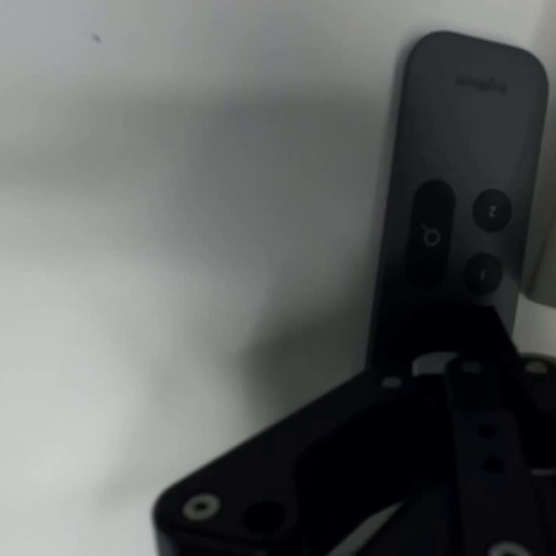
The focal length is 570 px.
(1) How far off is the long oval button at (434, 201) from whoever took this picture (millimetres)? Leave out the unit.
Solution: 169
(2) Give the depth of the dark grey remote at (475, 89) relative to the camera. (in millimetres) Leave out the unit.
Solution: 170
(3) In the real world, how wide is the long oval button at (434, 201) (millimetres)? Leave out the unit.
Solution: 13
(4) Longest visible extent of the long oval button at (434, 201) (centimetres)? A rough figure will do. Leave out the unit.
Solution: 3
